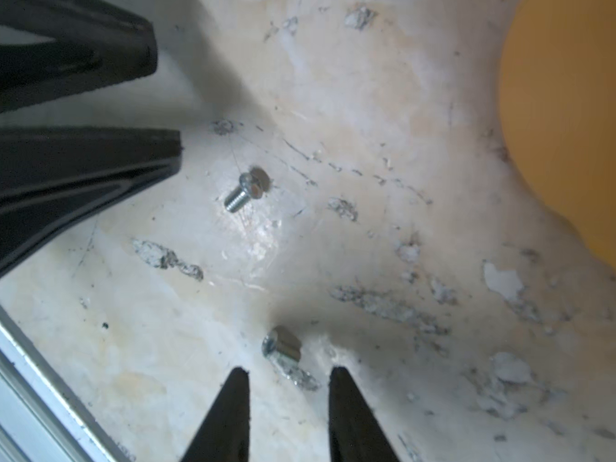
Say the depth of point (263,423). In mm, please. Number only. 123
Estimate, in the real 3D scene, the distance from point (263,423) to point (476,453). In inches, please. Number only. 3.0
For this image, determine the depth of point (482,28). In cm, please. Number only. 8.7
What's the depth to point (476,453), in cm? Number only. 12.0
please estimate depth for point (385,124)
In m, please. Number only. 0.094
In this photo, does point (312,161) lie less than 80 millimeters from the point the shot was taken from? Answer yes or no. no
